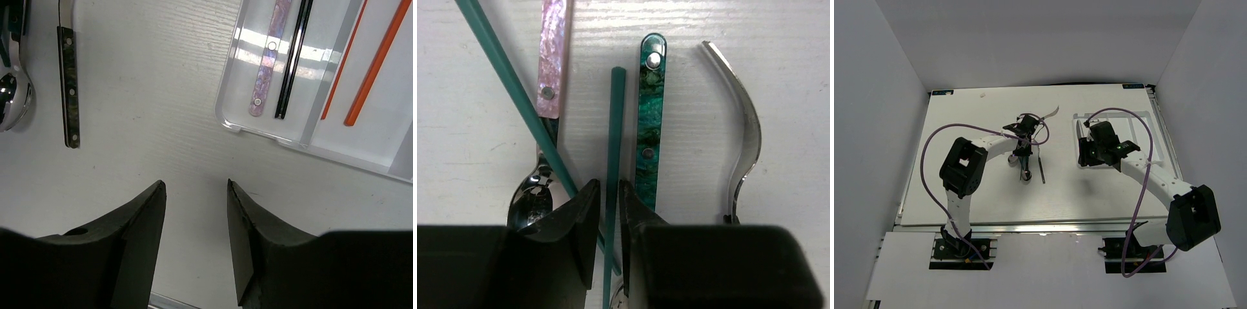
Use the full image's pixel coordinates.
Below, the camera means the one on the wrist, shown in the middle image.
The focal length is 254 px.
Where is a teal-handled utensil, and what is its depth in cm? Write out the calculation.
Position in the image: (649, 122)
Endpoints: (638, 121), (661, 122)
Size in pixels = sqrt((661 - 638)^2 + (122 - 121)^2) = 23 px
True size: about 1.2 cm
Depth = focal length * true size / size in pixels = 254 * 1.2 / 23 = 13.3 cm
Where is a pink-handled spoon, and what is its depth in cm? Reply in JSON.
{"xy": [554, 58], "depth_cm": 11.8}
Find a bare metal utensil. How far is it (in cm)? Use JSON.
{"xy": [751, 135], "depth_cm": 13.5}
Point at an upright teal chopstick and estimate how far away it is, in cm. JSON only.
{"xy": [614, 142], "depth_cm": 13.6}
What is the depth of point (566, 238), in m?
0.064
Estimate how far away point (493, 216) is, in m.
0.163
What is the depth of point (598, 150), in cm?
14.2
